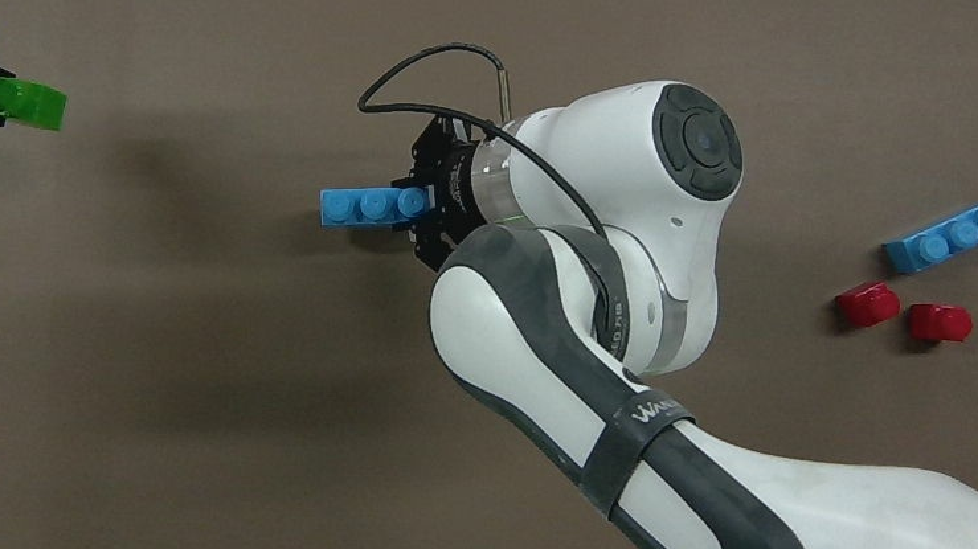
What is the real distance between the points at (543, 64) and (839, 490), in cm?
55.1
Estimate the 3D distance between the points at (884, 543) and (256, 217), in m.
0.61
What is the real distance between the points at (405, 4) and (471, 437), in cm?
41.6
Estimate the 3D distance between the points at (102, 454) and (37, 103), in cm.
34.1
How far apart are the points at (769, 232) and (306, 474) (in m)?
0.48
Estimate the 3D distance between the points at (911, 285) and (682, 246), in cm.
44.7
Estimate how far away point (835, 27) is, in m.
0.88
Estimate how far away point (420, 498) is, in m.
0.82
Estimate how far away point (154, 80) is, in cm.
87.5
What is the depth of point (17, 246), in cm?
84.7
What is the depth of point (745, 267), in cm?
84.9
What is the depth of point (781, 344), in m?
0.84
